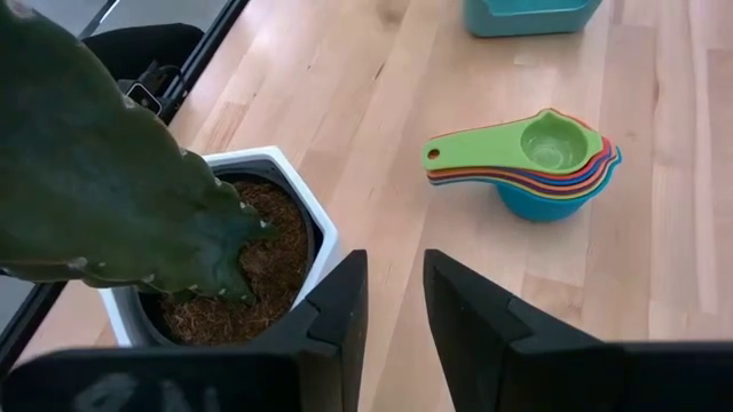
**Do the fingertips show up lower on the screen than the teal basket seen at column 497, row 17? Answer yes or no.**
Yes.

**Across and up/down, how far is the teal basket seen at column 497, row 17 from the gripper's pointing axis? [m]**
To line the gripper up with the teal basket seen at column 497, row 17 in its own frame, it should move 0.134 m right and 0.106 m up.

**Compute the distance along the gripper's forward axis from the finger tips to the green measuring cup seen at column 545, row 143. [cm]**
About 19.0 cm along the axis.

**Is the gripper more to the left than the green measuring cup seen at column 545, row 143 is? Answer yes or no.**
Yes.

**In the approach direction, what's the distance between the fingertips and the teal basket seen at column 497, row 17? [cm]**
35.2 cm in the pointing direction.

